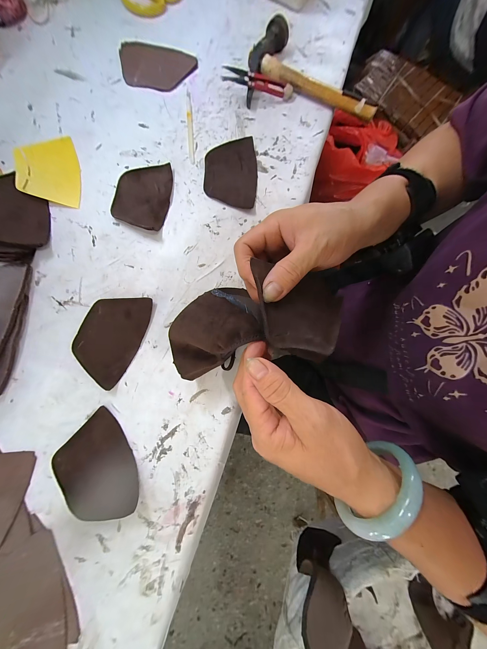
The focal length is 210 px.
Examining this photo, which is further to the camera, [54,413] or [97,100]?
[97,100]

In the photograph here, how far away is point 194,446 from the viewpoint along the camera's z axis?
0.236 metres

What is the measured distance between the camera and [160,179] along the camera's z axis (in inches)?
11.33

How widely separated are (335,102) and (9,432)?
602mm

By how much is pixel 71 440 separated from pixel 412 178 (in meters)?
0.450

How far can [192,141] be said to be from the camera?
0.304m

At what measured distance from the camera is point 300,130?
1.014 ft

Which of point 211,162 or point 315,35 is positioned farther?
point 315,35

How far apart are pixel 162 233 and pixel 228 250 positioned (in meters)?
0.091

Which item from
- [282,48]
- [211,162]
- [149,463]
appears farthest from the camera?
[282,48]

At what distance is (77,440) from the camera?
229 millimetres

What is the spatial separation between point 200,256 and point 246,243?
0.384ft

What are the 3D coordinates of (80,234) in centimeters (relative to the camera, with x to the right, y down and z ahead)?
(-21.6, -11.9, 27.8)

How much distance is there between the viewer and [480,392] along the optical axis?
158mm

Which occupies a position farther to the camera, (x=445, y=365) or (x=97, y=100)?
(x=97, y=100)

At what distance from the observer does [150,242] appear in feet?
0.911

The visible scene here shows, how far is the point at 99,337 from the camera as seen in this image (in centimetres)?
24.9

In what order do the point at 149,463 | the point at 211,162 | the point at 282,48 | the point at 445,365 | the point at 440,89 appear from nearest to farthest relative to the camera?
the point at 445,365 < the point at 149,463 < the point at 211,162 < the point at 282,48 < the point at 440,89

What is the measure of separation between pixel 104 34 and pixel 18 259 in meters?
0.402

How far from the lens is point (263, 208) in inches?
11.37

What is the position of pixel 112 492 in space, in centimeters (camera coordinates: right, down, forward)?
(-13.4, 17.2, 21.4)

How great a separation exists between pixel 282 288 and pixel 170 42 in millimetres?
481

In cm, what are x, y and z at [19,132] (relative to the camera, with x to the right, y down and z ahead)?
(-32.7, -28.0, 30.6)
